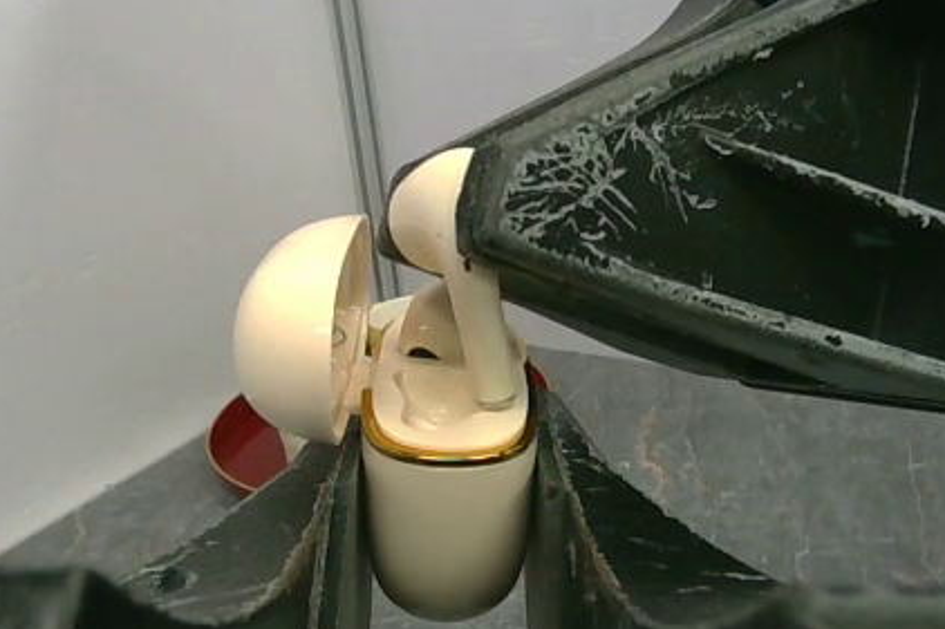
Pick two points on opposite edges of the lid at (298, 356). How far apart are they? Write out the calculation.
Physical size ≈ 3.1 cm
Endpoints: (290, 432), (313, 225)
Size in pixels = √((313 − 290)² + (432 − 225)²) = 208 px
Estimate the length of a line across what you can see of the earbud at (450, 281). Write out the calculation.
Physical size ≈ 3.2 cm
Endpoints: (424, 163), (477, 399)
Size in pixels = √((477 − 424)² + (399 − 163)²) = 242 px
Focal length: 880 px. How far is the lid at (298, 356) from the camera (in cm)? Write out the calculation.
Depth = focal length × physical size ÷ size in pixels = 880 × 3.1 ÷ 208 = 13.1 cm
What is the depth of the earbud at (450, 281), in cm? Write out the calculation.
Depth = focal length × physical size ÷ size in pixels = 880 × 3.2 ÷ 242 = 11.6 cm
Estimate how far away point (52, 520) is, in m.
0.716
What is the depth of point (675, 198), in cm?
11.3
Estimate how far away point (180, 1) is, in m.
0.794
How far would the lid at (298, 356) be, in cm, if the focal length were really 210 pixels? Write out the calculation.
Depth = focal length × physical size ÷ size in pixels = 210 × 3.1 ÷ 208 = 3.1 cm
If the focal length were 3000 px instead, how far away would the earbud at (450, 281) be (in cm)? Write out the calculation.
Depth = focal length × physical size ÷ size in pixels = 3000 × 3.2 ÷ 242 = 39.7 cm
